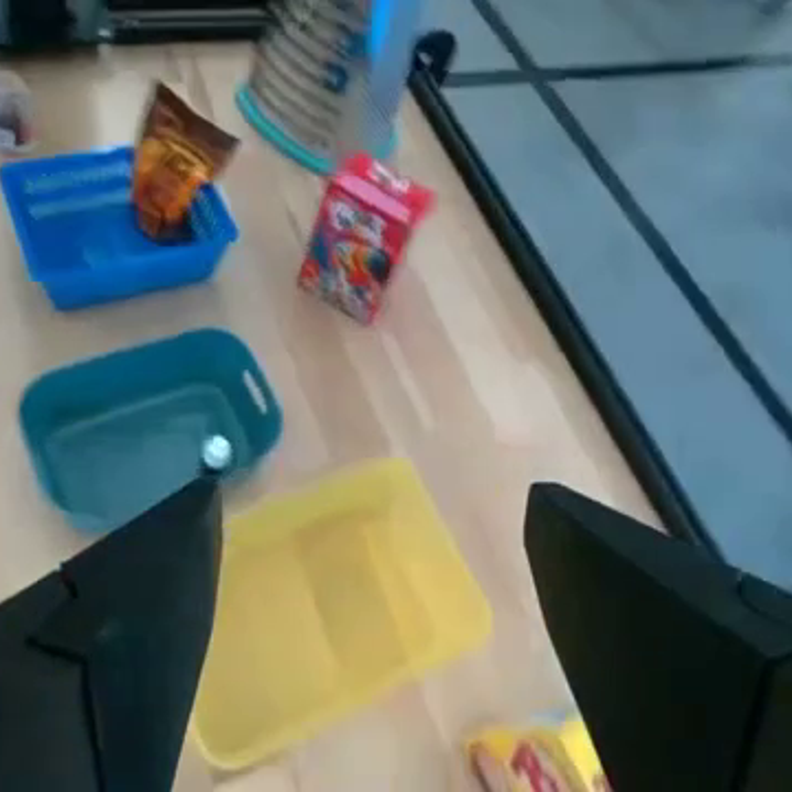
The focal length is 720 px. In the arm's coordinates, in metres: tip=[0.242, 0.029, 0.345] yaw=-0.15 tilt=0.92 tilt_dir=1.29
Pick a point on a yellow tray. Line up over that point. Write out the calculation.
Yellow tray: pixel (350, 601)
Where the gripper would land: (225, 742)
Offset right in the picture ≈ 0.078 m
Offset up in the picture ≈ 0.088 m
Picture right, in the arm's axes = (cos(yaw), sin(yaw)) = (cos(-0.15), sin(-0.15)) = (0.989, -0.149)
Picture up, in the arm's axes = (-sin(yaw), cos(yaw)) = (0.149, 0.989)
Move = offset right × picture right + offset up × picture up = 0.078 × (0.989, -0.149) + 0.088 × (0.149, 0.989) = (0.090, 0.075) m
Goal = tip + move = (0.242, 0.029) + (0.090, 0.075) = (0.332, 0.104) m
Length of the move = √(0.090² + 0.075²) = 0.117 m
Already lined up (within 0.02 m)? 0.117 ≥ 0.02, so no
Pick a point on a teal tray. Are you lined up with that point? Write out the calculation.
Teal tray: pixel (122, 410)
Where the gripper would land: (225, 742)
Offset right in the picture ≈ -0.090 m
Offset up in the picture ≈ 0.211 m
Picture right, in the arm's axes = (cos(yaw), sin(yaw)) = (cos(-0.15), sin(-0.15)) = (0.989, -0.149)
Picture up, in the arm's axes = (-sin(yaw), cos(yaw)) = (0.149, 0.989)
Move = offset right × picture right + offset up × picture up = -0.090 × (0.989, -0.149) + 0.211 × (0.149, 0.989) = (-0.058, 0.222) m
Goal = tip + move = (0.242, 0.029) + (-0.058, 0.222) = (0.184, 0.251) m
Length of the move = √((-0.058)² + 0.222²) = 0.229 m
Lined up (within 0.02 m)? 0.229 ≥ 0.02, so no
